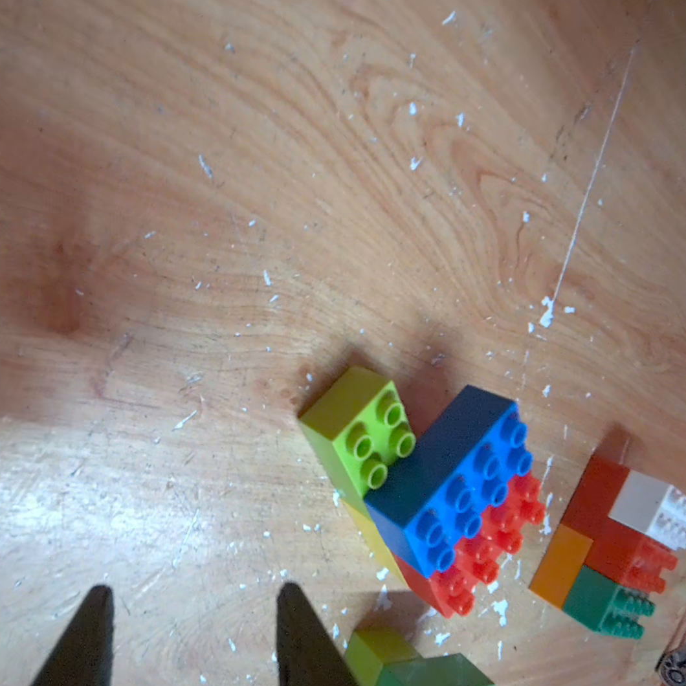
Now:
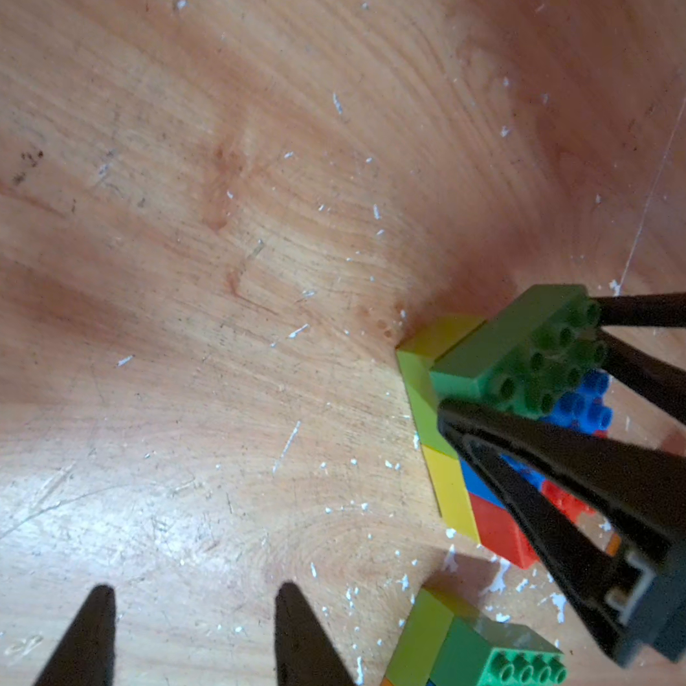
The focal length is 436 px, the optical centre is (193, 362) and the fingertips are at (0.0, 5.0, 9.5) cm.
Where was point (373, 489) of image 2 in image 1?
[291, 555]
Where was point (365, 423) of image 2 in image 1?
[276, 494]
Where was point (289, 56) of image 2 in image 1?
[136, 121]
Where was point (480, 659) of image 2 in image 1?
out of view
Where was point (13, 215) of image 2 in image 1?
out of view
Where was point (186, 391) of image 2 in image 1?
[55, 510]
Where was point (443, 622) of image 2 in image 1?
[374, 669]
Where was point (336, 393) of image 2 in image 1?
[239, 473]
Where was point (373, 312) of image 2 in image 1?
[274, 382]
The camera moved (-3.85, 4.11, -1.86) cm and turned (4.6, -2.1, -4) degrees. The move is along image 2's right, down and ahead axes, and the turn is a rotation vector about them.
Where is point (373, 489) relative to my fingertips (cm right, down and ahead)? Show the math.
In image 1: (291, 555)
Lens distortion: small
Corrected for the turn = (291, 555) rotated by (-4.6, 2.1, 4) degrees = (297, 608)
Disparity in y = 608 - 489 = 119 px
Pixels from centre = 608 - 362 = 246 px
Depth = (focal length * move down - pixels from centre * move ahead) / disparity = (436 * 4.11 - 246 * (-1.86)) / 119 = (1791.96 - (-457.56)) / 119 = 2249.52 / 119 = 18.9 cm
Right of the camera ≈ 7.8 cm
Down from the camera ≈ 5.2 cm
From the fingertips = (right, down, depth) - fingertips = (7.8, 5.2, 18.9) - (0.0, 5.0, 9.5) = (7.8, 0.2, 9.4) cm
If I closed now, would that point be between the fingertips? no
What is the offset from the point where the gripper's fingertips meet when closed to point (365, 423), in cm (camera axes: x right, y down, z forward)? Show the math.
In image 1: (276, 494)
Lens distortion: small
Corrected for the turn = (276, 494) rotated by (-4.6, 2.1, 4) degrees = (284, 541)
Disparity in y = 541 - 423 = 118 px
Pixels from centre = 541 - 362 = 179 px
Depth = (focal length * move down - pixels from centre * move ahead) / disparity = (436 * 4.11 - 179 * (-1.86)) / 118 = (1791.96 - (-332.94)) / 118 = 2124.9 / 118 = 18.0 cm
Right of the camera = (x - centre x) * depth / focal length = (365 - 193) * 18.0 / 436 = 7.1 cm
Down from the camera = (y - centre y) * depth / focal length = (423 - 362) * 18.0 / 436 = 2.5 cm
From the fingertips = (right, down, depth) - fingertips = (7.1, 2.5, 18.0) - (0.0, 5.0, 9.5) = (7.1, -2.5, 8.5) cm
If I closed now, would that point be between the fingertips? no
